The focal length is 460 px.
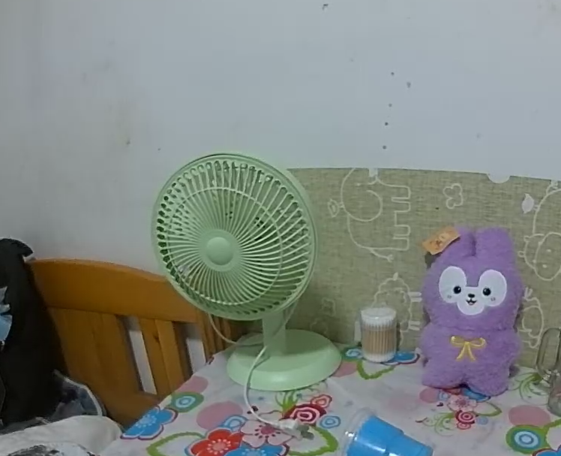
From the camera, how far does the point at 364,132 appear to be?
664 millimetres

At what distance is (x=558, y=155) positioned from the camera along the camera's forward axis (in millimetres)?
543

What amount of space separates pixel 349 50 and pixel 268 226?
310 millimetres

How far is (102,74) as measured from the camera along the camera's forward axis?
85.7cm

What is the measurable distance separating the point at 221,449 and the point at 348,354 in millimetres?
283

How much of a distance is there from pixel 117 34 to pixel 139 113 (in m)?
0.182

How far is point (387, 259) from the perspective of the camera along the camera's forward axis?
68.4 centimetres

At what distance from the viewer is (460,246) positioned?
0.592 m

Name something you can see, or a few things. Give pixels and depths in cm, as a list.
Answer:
- small jar (379, 336): 66.0 cm
- green desk fan (244, 273): 54.6 cm
- blue cup (386, 453): 38.0 cm
- floral tablecloth (532, 445): 42.2 cm
- purple plush toy (469, 314): 54.5 cm

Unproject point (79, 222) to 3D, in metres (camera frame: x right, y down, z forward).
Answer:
(-0.445, -0.030, 0.963)

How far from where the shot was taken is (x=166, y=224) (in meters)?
0.581

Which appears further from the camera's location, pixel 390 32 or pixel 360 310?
pixel 360 310

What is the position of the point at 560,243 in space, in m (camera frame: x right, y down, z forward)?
(0.386, 0.004, 0.560)

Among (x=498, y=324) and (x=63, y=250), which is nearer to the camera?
(x=498, y=324)

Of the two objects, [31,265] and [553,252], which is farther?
[31,265]

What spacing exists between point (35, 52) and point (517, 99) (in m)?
1.002

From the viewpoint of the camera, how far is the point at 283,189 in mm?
530

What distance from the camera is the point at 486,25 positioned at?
553 millimetres
